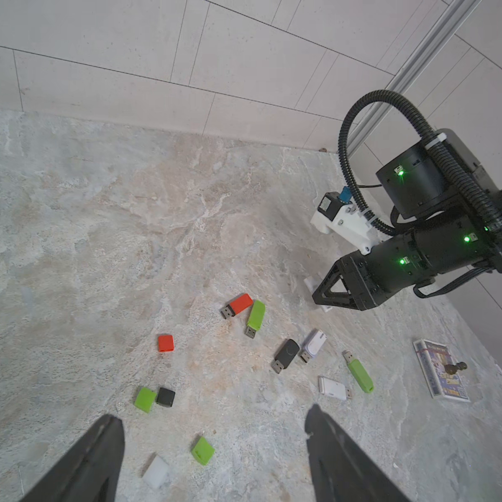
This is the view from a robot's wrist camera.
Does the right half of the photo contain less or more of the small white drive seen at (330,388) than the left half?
More.
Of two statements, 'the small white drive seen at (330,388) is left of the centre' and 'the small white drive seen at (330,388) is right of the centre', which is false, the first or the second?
The first.
